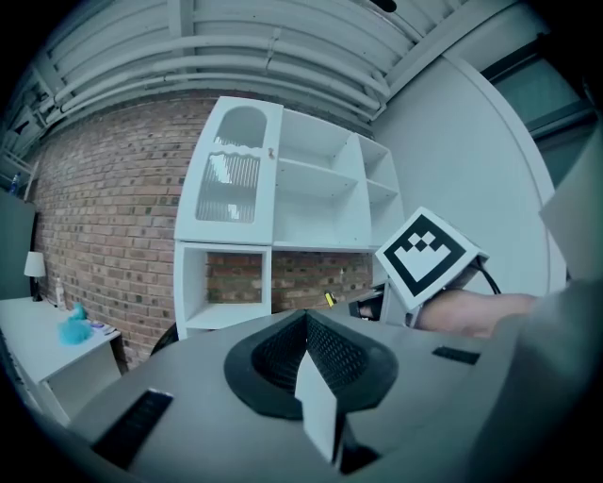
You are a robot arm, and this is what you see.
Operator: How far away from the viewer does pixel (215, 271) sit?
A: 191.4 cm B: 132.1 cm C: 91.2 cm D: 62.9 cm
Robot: D
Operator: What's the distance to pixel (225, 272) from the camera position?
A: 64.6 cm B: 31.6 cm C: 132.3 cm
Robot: A
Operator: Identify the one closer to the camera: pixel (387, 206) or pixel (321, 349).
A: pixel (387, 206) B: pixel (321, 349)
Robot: B
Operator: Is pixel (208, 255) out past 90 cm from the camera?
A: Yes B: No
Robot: B
